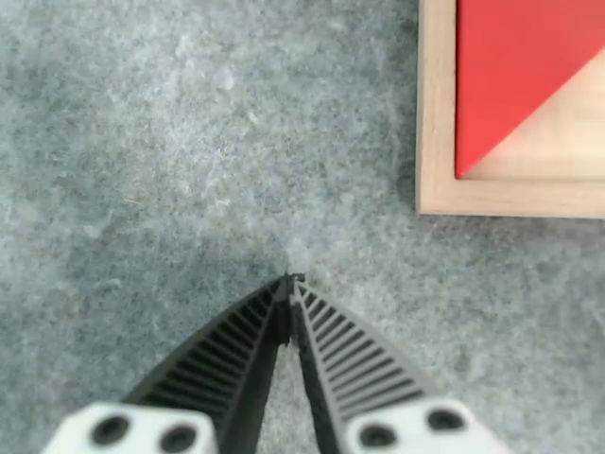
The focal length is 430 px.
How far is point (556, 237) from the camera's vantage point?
131mm

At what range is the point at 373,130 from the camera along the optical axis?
0.14 m

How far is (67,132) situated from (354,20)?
0.10m

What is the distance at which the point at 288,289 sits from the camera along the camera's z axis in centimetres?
12.5

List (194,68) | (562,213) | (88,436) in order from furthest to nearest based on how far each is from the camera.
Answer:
(194,68) → (562,213) → (88,436)

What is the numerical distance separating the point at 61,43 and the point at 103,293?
3.51 inches

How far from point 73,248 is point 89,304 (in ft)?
0.06

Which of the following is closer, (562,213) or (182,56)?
(562,213)

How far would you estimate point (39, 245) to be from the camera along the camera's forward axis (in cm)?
14.5

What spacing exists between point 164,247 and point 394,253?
7.5cm

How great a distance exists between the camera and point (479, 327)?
130 mm

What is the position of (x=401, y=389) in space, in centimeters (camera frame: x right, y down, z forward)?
(1.9, 3.0, 8.1)

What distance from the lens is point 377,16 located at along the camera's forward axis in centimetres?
14.1

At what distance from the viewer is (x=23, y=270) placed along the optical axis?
145mm

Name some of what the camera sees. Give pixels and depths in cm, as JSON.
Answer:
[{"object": "tray", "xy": [435, 141], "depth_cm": 12.8}]

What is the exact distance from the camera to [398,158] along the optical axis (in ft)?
0.45

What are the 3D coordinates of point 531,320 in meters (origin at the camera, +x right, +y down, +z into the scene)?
(0.069, 0.028, 0.129)

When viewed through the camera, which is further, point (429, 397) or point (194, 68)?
point (194, 68)
